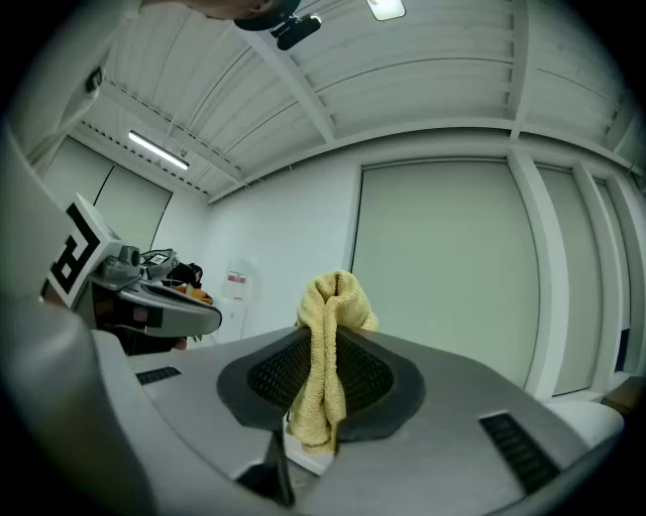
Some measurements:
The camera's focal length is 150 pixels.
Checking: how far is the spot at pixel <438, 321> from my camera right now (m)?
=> 0.878 meters
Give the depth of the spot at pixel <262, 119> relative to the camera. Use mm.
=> 1452 millimeters
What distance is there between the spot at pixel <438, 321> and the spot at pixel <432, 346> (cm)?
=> 17.7 centimeters
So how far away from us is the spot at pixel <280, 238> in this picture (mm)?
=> 1698 millimeters
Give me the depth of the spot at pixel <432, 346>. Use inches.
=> 33.3 inches
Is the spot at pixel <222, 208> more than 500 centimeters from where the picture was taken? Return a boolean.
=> false
